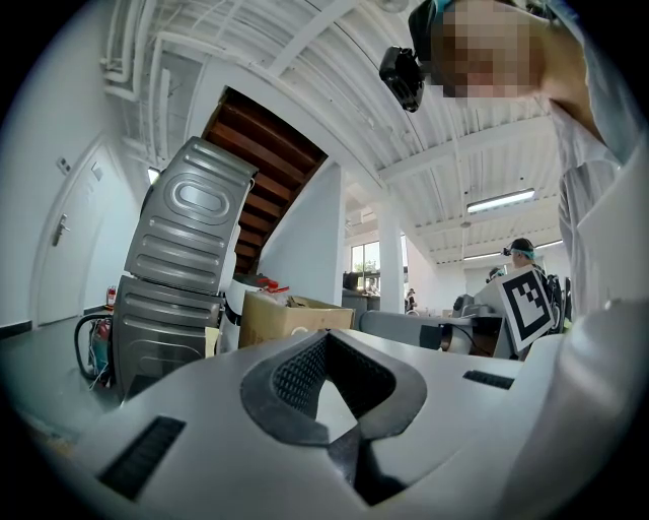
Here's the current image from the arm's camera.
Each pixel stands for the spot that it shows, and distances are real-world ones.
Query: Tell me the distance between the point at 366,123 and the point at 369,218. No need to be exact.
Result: 2.6 m.
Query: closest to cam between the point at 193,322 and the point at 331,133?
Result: The point at 193,322.
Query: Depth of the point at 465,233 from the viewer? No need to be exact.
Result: 3.0 m.
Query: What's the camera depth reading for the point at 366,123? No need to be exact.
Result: 1.3 m.
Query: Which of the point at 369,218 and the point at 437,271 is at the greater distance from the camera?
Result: The point at 437,271.
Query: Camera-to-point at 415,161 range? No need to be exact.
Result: 1.6 m.
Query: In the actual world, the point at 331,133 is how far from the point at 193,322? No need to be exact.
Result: 1.8 m.
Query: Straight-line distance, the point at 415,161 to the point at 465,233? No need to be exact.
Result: 2.9 m.
